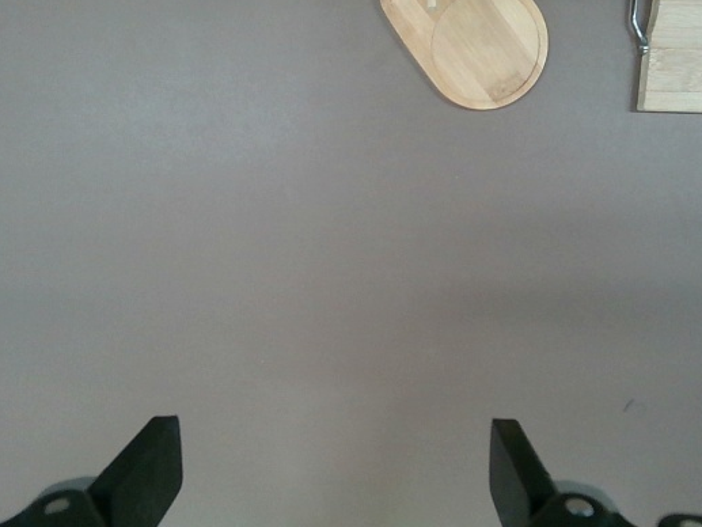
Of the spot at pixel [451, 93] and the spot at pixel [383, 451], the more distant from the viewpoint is the spot at pixel [383, 451].
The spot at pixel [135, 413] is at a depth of 68.5 cm.
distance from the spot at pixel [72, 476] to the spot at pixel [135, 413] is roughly 12.8 cm
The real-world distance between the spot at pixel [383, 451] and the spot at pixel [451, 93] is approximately 44.8 cm.
